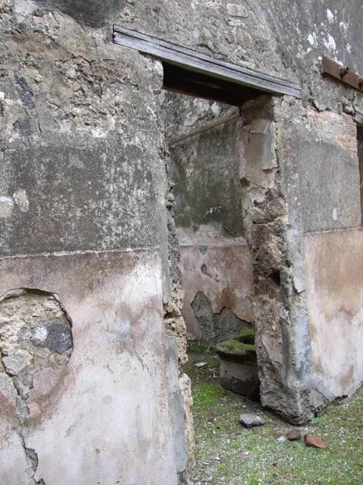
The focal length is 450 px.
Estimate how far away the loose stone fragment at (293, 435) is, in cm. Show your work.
Edges: (286, 435), (301, 435)
Real size ≈ 9.9 cm
Apparent size = 301 − 286 = 15 px
Distance = focal length × real size / apparent size = 450 × 9.9 / 15 = 297.0 cm
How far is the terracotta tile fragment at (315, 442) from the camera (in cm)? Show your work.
Edges: (304, 439), (325, 444)
Real size ≈ 14.2 cm
Apparent size = √((325 − 304)² + (444 − 439)²) = 22 px
Distance = focal length × real size / apparent size = 450 × 14.2 / 22 = 290.5 cm
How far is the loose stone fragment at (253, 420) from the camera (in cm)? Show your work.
Edges: (238, 420), (265, 421)
Real size ≈ 18.5 cm
Apparent size = √((265 − 238)² + (421 − 420)²) = 27 px
Distance = focal length × real size / apparent size = 450 × 18.5 / 27 = 308.3 cm
